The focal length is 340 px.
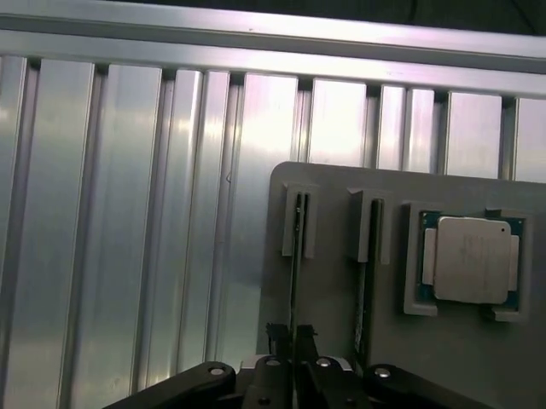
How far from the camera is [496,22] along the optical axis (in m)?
1.109

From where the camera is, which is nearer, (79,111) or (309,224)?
(309,224)

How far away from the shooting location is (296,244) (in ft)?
0.528

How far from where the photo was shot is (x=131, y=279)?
18.9cm

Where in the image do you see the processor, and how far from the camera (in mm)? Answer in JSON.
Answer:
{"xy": [471, 258], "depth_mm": 168}

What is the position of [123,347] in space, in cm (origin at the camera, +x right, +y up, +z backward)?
(-8.4, -7.8, -18.7)

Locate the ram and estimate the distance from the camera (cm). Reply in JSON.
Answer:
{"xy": [296, 256], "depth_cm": 16.0}

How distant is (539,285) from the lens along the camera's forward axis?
0.180 m

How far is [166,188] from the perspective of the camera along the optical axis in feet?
0.630

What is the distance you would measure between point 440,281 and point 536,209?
73 millimetres

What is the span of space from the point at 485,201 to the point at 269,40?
153 mm

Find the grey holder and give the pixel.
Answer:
[392,359]

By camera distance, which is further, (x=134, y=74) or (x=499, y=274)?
(x=134, y=74)

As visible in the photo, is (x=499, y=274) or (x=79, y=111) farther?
(x=79, y=111)

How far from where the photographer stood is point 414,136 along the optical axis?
193 mm

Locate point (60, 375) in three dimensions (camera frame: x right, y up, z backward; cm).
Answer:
(-11.8, -9.3, -18.5)

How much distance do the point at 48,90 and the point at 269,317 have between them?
181 millimetres

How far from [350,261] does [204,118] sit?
115mm

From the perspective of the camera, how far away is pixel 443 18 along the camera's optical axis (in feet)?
3.626

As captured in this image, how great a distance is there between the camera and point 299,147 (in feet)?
0.634
